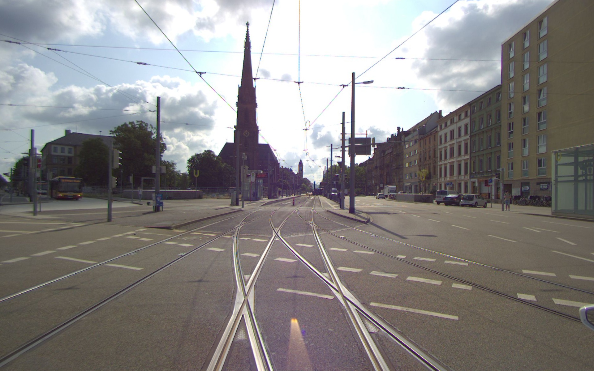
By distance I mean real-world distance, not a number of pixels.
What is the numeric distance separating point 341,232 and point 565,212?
18190 mm

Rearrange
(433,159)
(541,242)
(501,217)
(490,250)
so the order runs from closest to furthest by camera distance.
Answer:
(490,250) → (541,242) → (501,217) → (433,159)

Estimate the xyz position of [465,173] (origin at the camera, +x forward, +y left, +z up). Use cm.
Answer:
(5607, -3062, 244)

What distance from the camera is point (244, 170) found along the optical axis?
31.4m

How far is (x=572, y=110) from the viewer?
32.8 m

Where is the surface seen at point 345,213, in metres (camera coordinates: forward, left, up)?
(20.41, -3.09, -1.64)

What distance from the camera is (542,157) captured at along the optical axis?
37.4 meters

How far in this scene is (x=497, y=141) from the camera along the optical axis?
4704cm

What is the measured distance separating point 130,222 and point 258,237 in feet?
23.6

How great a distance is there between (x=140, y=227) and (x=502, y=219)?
16.8 m

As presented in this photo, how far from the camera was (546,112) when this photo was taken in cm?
3658

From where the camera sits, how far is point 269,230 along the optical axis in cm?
1150

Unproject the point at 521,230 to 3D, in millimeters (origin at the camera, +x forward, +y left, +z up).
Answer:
(11645, -8482, -1579)

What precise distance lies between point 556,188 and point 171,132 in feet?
88.1

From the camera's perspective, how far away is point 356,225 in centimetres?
1350

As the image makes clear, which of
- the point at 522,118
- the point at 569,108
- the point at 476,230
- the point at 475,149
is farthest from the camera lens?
the point at 475,149

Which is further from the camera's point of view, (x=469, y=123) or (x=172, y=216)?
(x=469, y=123)

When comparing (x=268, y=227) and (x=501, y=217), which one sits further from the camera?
(x=501, y=217)

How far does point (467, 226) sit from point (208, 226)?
35.9 ft

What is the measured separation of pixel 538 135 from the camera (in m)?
38.9

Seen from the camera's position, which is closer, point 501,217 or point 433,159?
point 501,217

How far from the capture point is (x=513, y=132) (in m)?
42.5

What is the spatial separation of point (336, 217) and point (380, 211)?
5.99 meters
